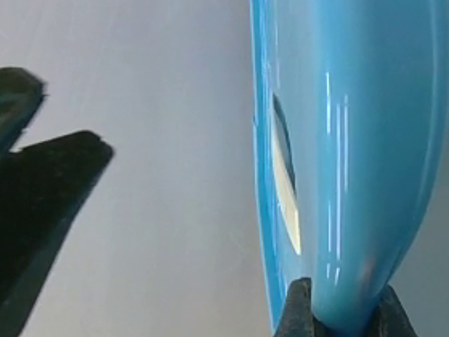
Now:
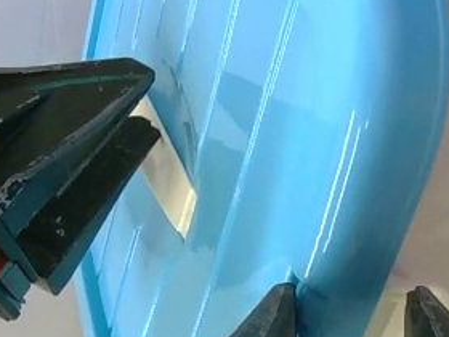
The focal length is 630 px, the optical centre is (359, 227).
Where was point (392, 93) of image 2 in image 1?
moved
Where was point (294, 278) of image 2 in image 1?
moved
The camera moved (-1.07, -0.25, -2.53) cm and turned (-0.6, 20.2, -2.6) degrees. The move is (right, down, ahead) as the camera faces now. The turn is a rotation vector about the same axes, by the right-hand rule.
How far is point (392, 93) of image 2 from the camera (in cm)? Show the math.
In image 1: it moved, so can't triangulate
Depth by eye ≈ 12.8 cm
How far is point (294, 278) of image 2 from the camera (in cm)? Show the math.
In image 1: it moved, so can't triangulate
Depth by eye ≈ 15.1 cm
